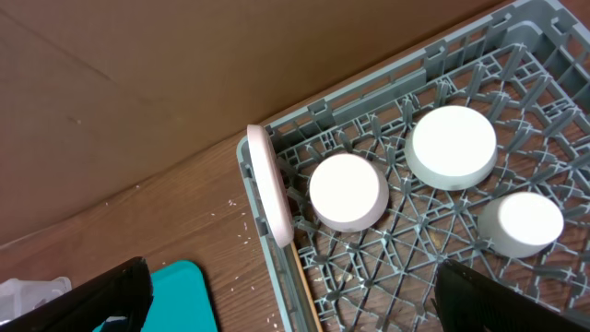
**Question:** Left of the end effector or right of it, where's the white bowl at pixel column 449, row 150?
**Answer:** Right.

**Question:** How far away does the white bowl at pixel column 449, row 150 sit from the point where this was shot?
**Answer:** Around 38.0 cm.

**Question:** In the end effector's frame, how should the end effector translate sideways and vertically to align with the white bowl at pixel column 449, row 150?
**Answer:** Right by 19.9 cm, down by 7.1 cm.

